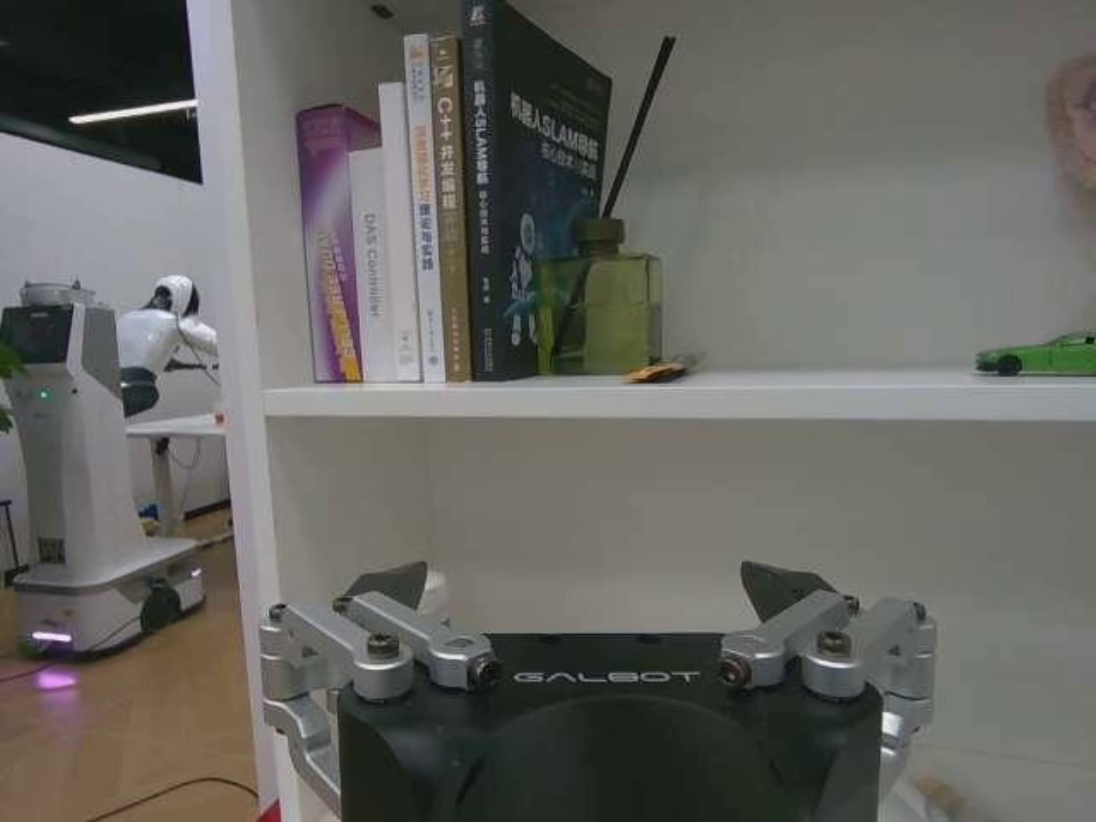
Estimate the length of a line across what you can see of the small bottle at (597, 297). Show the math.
Real size ~ 9.5 cm
Opposite edges: (538, 297), (661, 297)
Size in the image = 661 - 538 = 123 px
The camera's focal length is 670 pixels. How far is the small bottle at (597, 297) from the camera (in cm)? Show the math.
Depth = focal length * real size / size in the image = 670 * 9.5 / 123 = 51.7 cm
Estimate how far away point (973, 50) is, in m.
0.52
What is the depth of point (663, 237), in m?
0.61
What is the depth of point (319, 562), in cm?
53.2
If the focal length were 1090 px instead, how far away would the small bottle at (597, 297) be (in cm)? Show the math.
Depth = focal length * real size / size in the image = 1090 * 9.5 / 123 = 84.2 cm
